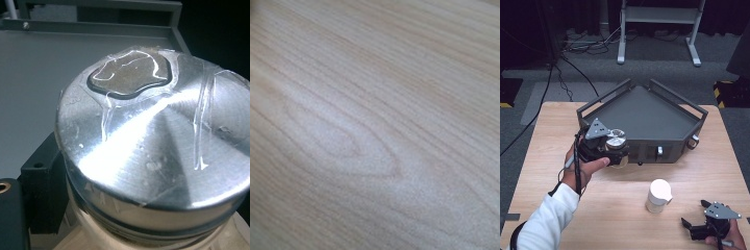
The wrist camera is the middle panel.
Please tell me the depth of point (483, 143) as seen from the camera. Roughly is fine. 0.14 m.
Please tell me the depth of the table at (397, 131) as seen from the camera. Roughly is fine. 0.14 m.
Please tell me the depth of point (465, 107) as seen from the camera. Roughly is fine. 0.15 m.
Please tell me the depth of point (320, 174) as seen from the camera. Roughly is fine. 0.13 m.
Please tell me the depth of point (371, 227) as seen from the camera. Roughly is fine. 0.12 m.
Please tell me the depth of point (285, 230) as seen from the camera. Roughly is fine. 0.11 m.
